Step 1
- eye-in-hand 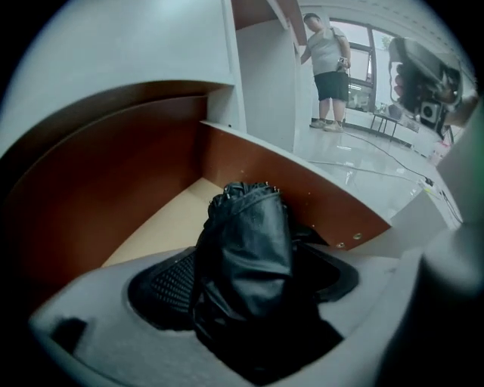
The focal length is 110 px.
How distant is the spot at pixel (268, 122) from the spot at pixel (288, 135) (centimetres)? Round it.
12

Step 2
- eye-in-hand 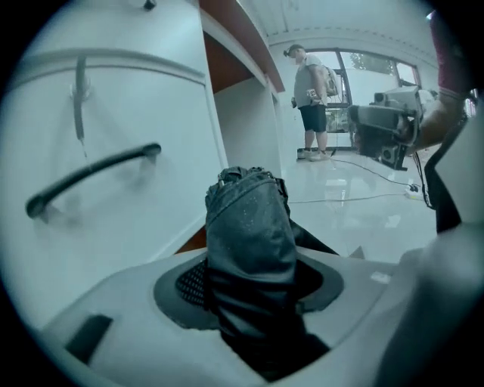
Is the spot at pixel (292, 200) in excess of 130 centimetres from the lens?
no

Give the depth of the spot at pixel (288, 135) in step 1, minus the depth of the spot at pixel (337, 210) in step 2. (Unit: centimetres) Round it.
8

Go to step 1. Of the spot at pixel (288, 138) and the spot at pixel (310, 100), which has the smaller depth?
spot at pixel (288, 138)

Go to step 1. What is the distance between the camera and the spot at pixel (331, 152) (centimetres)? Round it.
65

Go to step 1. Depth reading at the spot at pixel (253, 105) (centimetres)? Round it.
52

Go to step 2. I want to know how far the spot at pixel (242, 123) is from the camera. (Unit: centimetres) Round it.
61

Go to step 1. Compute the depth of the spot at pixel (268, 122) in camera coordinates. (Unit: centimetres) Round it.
55

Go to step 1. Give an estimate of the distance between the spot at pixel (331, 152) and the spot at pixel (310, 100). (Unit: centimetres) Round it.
92

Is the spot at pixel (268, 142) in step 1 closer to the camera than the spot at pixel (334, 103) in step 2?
yes

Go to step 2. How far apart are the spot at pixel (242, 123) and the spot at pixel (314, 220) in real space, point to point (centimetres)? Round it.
64

